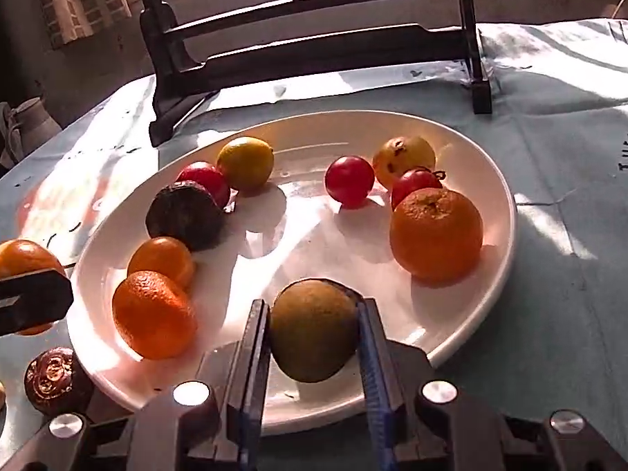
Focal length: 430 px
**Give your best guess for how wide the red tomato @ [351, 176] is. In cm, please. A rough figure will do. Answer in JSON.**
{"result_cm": 3}

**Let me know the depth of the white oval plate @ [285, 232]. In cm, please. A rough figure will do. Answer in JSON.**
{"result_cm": 26}

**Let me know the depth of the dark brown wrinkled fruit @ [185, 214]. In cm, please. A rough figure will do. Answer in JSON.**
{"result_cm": 25}

